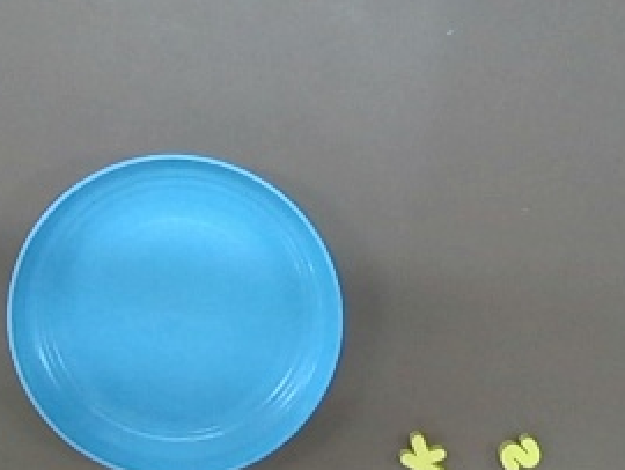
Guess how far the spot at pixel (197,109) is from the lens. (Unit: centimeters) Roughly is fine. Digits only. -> 53
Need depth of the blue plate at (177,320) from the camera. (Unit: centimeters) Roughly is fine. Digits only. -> 55
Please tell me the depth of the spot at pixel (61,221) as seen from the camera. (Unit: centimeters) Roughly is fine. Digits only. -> 52
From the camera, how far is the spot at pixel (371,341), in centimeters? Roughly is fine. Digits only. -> 56
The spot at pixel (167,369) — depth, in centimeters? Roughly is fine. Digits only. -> 55
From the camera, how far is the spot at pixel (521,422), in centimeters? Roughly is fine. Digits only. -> 58
